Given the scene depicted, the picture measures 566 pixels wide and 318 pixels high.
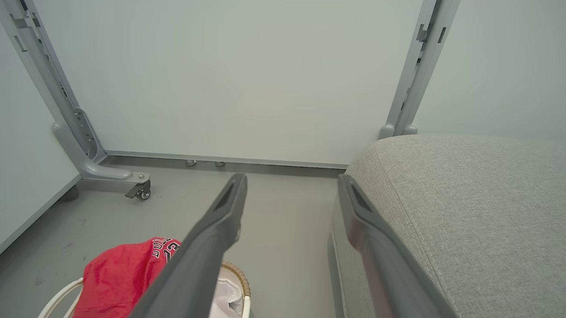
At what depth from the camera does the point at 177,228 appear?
640 mm

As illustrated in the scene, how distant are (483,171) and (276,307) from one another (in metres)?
0.45

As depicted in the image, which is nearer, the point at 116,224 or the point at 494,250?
the point at 494,250

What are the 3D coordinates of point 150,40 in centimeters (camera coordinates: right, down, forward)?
(-34.6, -30.8, 58.6)

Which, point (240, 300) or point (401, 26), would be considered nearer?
point (240, 300)

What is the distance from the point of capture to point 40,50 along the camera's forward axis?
58.5cm

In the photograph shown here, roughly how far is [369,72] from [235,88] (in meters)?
0.37

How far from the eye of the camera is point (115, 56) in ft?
2.01

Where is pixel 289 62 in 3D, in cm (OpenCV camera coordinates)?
(1.6, -25.5, 60.3)

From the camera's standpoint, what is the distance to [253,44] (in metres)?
0.58

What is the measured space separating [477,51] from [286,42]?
1.582 ft

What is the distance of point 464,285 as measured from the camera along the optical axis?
0.659 feet

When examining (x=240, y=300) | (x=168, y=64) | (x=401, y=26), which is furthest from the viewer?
(x=168, y=64)

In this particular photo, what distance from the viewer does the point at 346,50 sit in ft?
1.90

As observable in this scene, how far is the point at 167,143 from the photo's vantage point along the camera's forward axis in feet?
2.54

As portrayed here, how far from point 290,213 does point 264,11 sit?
54.4cm

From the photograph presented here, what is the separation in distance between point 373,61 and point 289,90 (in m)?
0.23

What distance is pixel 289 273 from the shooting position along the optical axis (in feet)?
1.78

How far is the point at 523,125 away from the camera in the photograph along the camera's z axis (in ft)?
2.15

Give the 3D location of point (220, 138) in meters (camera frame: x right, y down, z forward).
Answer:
(-0.205, -0.067, 0.748)

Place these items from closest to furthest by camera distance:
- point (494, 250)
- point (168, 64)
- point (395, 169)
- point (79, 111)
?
point (494, 250) → point (395, 169) → point (168, 64) → point (79, 111)

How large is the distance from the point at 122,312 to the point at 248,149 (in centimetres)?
52.3

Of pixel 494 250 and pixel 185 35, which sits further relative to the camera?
pixel 185 35
